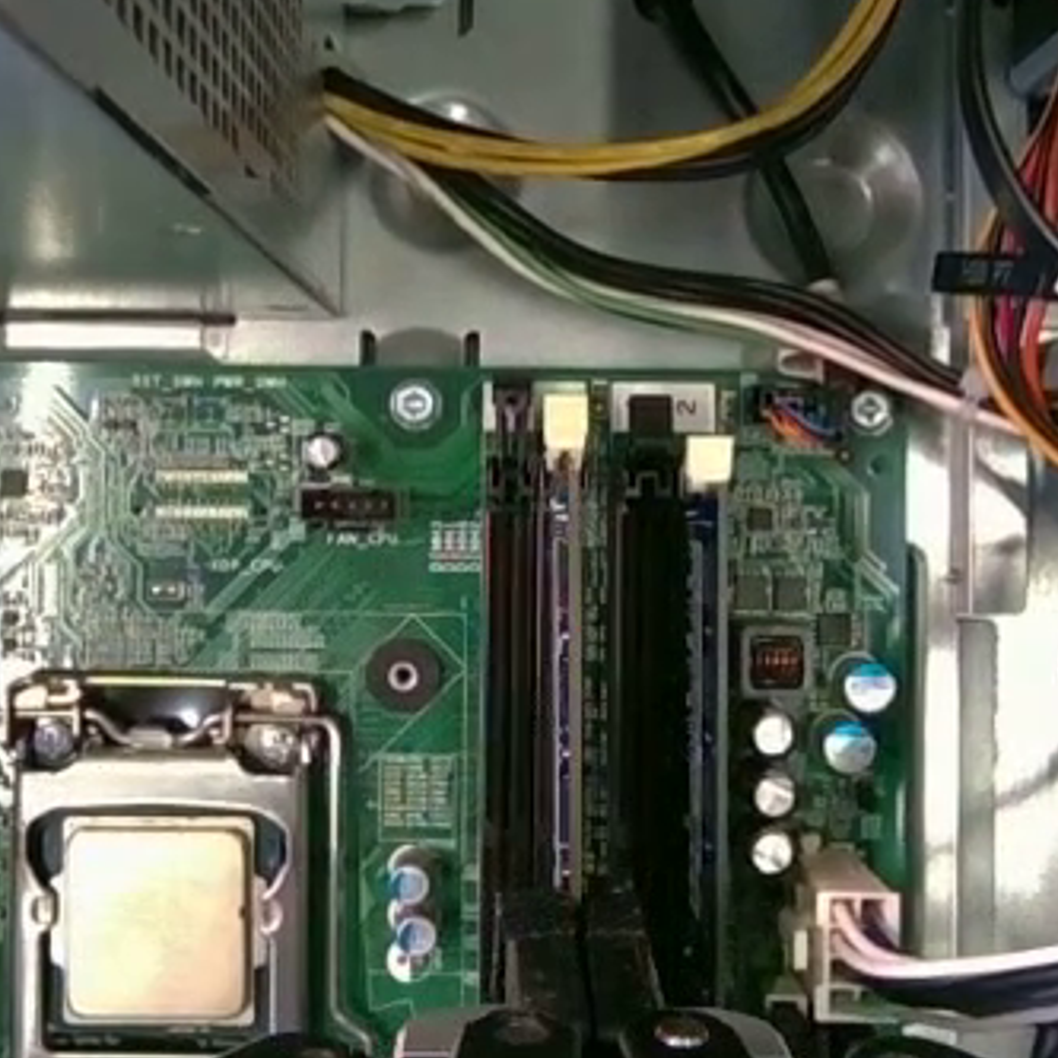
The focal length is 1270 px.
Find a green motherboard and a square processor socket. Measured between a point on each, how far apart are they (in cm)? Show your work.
Green motherboard: pixel (1, 745), depth ≈ 20.0 cm
Square processor socket: pixel (157, 942), depth ≈ 19.4 cm
Difference in the image plane ≈ 3.9 cm
Depth difference = 20.0 - 19.4 = 0.6 cm
Distance = √(difference in the image plane² + depth difference²) = √(3.9² + 0.6²) = 3.9 cm
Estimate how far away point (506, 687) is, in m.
0.194
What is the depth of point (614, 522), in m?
0.192
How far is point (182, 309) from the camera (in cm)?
20.5
